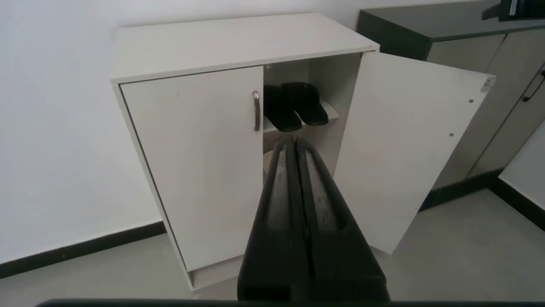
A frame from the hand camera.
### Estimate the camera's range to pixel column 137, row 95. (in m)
About 0.503 metres.

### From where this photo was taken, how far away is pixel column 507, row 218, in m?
About 1.440 metres.

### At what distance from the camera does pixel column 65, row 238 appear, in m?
About 1.019 metres.

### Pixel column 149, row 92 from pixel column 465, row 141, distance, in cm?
About 117.1 centimetres.

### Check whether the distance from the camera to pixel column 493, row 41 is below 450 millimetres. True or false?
False.

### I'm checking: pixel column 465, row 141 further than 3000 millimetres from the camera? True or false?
False.

